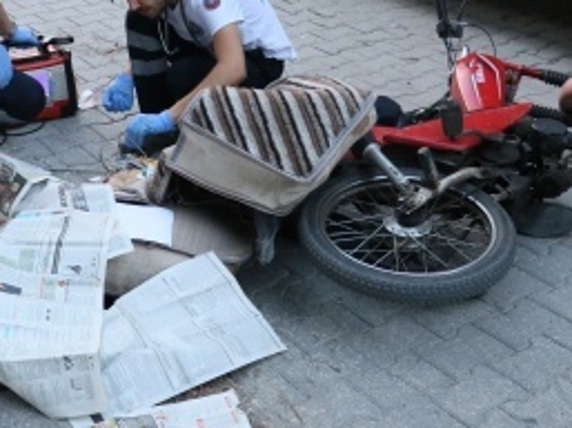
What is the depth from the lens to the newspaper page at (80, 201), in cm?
324.6
